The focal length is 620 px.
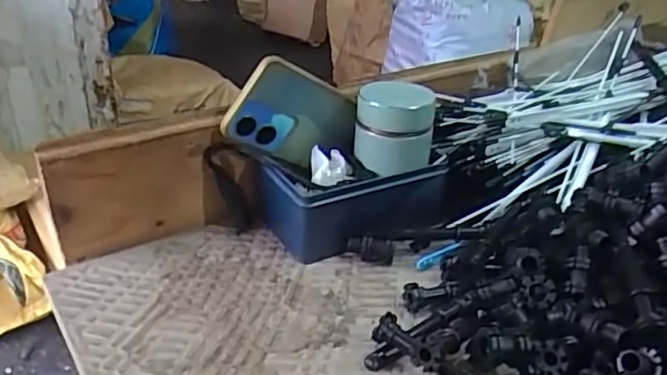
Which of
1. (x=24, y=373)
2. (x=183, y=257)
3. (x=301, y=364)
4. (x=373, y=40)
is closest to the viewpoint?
(x=301, y=364)

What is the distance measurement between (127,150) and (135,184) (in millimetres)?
31

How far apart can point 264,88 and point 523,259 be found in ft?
0.79

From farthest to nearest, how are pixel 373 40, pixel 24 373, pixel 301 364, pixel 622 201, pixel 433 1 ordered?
pixel 373 40, pixel 433 1, pixel 24 373, pixel 622 201, pixel 301 364

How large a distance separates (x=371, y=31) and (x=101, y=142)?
94.60 inches

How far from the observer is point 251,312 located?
44.5 centimetres

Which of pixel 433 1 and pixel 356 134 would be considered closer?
pixel 356 134

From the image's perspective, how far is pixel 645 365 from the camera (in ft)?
1.20

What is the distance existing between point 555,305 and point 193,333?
243 mm

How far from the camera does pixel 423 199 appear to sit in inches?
21.32

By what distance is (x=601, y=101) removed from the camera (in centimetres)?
55.6

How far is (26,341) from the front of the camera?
1.62 metres

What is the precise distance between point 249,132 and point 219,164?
1.50 inches

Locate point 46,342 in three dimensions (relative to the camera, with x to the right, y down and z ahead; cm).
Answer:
(-73.3, 39.7, 160.0)

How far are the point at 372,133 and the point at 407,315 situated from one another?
14.9 cm

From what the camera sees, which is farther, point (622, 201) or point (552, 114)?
point (552, 114)

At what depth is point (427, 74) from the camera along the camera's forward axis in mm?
626

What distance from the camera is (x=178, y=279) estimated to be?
476mm

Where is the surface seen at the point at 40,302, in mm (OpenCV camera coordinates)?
(-728, 285, 1553)

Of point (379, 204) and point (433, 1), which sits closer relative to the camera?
point (379, 204)

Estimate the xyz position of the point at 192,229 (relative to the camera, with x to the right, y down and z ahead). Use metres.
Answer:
(-0.121, 0.036, 0.536)

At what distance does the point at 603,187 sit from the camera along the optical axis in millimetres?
467

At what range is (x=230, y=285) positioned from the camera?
1.542 ft
